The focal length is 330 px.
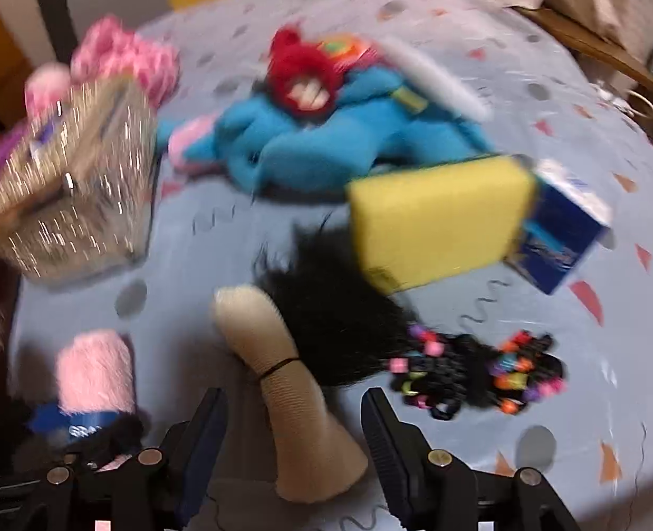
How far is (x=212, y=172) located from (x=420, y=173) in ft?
0.58

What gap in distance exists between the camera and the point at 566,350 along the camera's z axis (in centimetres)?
15.8

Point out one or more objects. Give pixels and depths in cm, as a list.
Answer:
- tan cloth roll (301, 415): 12.0 cm

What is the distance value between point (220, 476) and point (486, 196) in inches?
7.64

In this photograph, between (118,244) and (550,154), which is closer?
(118,244)

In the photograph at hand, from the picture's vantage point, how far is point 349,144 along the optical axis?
18.9 cm

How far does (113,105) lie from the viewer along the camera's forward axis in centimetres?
19.6

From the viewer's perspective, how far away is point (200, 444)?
7.3cm

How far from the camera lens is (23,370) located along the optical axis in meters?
0.17

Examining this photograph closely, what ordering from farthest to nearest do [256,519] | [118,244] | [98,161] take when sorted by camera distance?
[118,244], [98,161], [256,519]

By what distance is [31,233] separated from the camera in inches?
5.56

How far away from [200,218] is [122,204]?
0.201ft

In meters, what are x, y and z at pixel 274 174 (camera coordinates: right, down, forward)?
(-0.030, -0.055, 0.188)

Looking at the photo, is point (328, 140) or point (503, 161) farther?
point (328, 140)

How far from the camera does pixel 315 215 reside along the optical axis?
21.9 cm

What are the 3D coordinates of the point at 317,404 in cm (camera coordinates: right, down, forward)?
(-0.3, 5.7, 12.5)

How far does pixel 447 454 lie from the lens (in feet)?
0.24

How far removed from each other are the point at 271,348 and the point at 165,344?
88 millimetres
